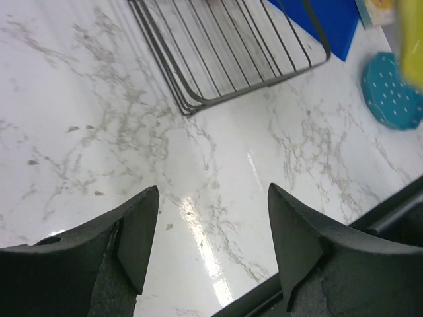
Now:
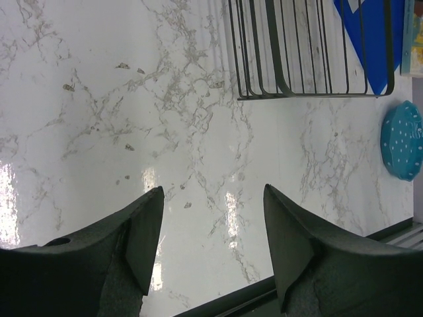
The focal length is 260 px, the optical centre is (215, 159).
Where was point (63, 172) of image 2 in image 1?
[47, 231]
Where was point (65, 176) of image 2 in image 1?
[50, 234]
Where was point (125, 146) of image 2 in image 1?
[94, 194]
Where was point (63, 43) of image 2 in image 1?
[18, 130]
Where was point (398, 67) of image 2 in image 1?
[359, 23]
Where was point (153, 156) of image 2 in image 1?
[123, 194]
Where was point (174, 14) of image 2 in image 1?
[105, 69]
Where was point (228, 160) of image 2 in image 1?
[197, 174]
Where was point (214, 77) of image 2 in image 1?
[159, 107]
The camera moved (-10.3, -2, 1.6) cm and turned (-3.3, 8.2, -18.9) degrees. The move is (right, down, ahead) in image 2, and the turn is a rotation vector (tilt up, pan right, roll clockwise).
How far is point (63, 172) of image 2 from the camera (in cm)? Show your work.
In image 1: (47, 231)
Lens distortion: small
With the camera's turn undone = (47, 231) rotated by (3.3, -8.2, 18.9) degrees = (-23, 152)
Parallax in x = -23 - 63 = -86 px
Pixels from centre = -23 - 215 = -238 px
Depth = (focal length × move right - pixels from centre × move ahead) / parallax = (260 × (-10.3) - (-238) × 1.6) / (-86) = (-2678 - (-380.8)) / (-86) = -2297.2 / (-86) = 26.7 cm
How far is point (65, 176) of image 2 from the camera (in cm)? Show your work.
In image 1: (50, 234)
Lens distortion: small
With the camera's turn undone = (50, 234) rotated by (3.3, -8.2, 18.9) degrees = (-21, 156)
Parallax in x = -21 - 65 = -86 px
Pixels from centre = -21 - 215 = -236 px
Depth = (focal length × move right - pixels from centre × move ahead) / parallax = (260 × (-10.3) - (-236) × 1.6) / (-86) = (-2678 - (-377.6)) / (-86) = -2300.4 / (-86) = 26.7 cm
